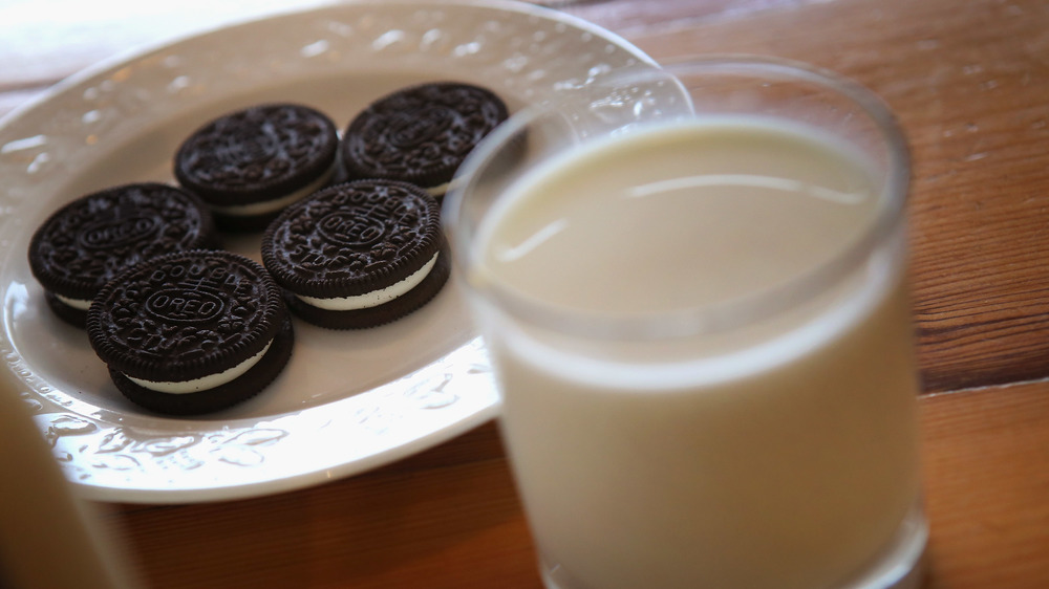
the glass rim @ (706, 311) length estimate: 2.9 inches
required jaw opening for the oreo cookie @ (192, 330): 1.9 inches
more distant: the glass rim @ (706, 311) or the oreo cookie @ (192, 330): the oreo cookie
